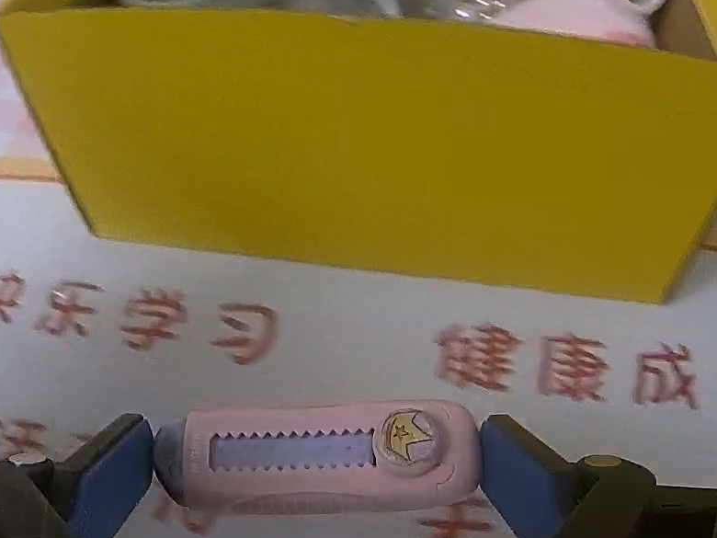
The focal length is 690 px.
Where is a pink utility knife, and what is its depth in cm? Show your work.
Position in the image: (358, 454)
Edge pixels: (156, 464), (479, 452)
Size in pixels = sqrt((479 - 156)^2 + (464 - 452)^2) = 323 px
Physical size ≈ 6.7 cm
Depth = focal length * physical size / size in pixels = 690 * 6.7 / 323 = 14.3 cm
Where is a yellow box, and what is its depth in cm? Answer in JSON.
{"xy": [408, 147], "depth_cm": 21.1}
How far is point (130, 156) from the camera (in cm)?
24.3
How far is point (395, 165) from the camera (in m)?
0.220
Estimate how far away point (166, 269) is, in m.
0.280
